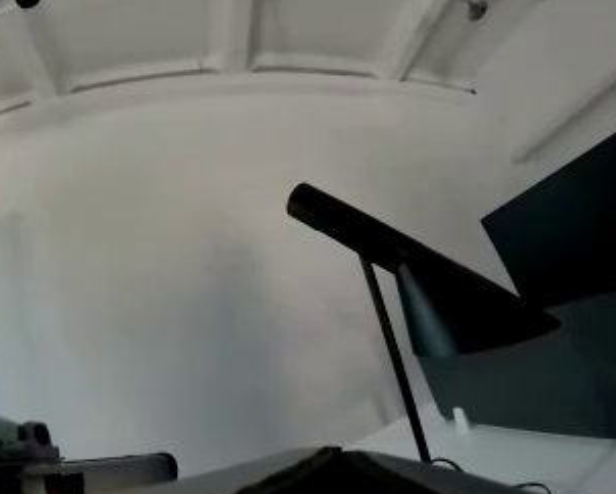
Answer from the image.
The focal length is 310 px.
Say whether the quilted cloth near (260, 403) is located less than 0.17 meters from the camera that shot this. I don't see a quilted cloth.
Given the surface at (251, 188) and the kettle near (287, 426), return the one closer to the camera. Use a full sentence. I can't see the kettle here.
Distance of the surface at (431, 50) relative to the surface at (402, 56)? Use a full sentence. In the real scene, the surface at (402, 56) and the surface at (431, 50) are separated by 0.5 meters, point to point.
Does the photo show a black lamp? Yes.
how far between the surface at (139, 335) and the surface at (221, 90)
Use a full sentence. Measured in 3D, the distance from the surface at (139, 335) to the surface at (221, 90) is 2.0 meters.
